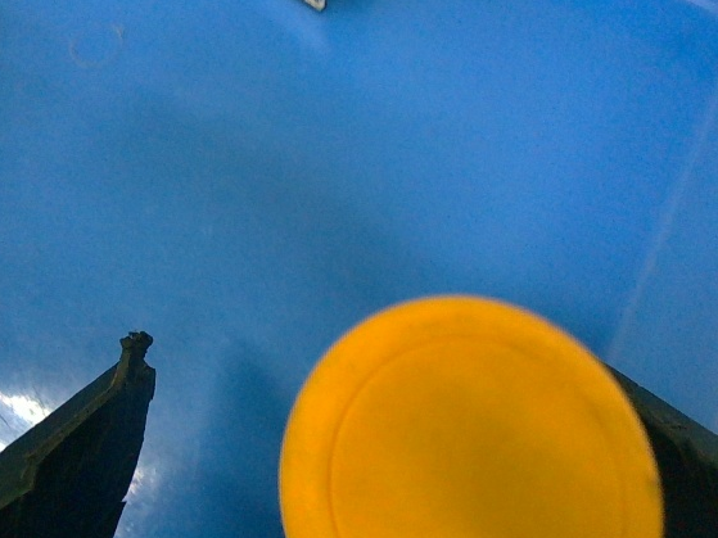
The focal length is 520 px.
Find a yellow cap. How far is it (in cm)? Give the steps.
Position in the image: (456, 426)
Opposite edges: (288, 425), (640, 425)
Apparent span = 640 − 288 = 352 px
Physical span ≈ 4.4 cm
Distance from the camera = focal length × physical span ÷ apparent span = 520 × 4.4 ÷ 352 = 6.5 cm
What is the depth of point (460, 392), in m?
0.065
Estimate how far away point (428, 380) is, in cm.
6.6
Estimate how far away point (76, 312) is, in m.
0.131
